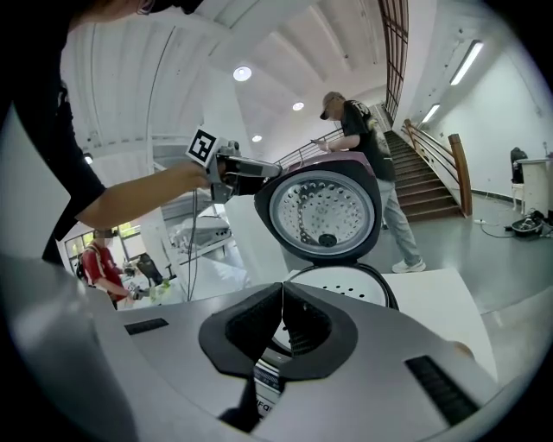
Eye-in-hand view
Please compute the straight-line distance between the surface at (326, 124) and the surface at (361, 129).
6653 mm
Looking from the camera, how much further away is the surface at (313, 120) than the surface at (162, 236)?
5051 mm
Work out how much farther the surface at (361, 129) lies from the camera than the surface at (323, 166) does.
444 mm
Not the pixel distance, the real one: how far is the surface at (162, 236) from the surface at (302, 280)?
839 mm
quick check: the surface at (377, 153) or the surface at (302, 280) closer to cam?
the surface at (302, 280)
